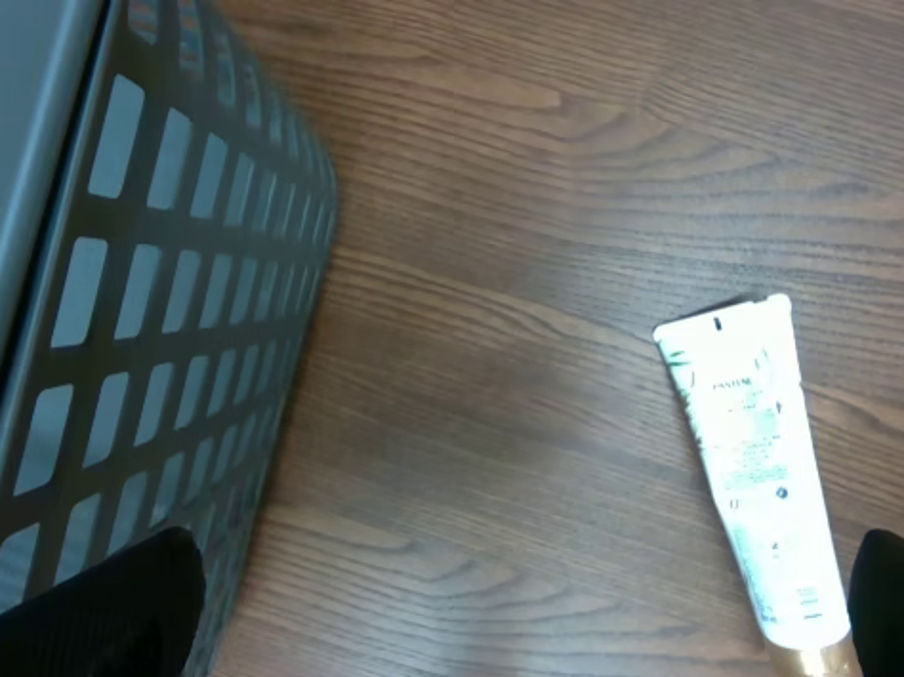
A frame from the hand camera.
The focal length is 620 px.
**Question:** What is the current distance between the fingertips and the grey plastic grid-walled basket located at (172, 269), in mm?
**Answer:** 141 mm

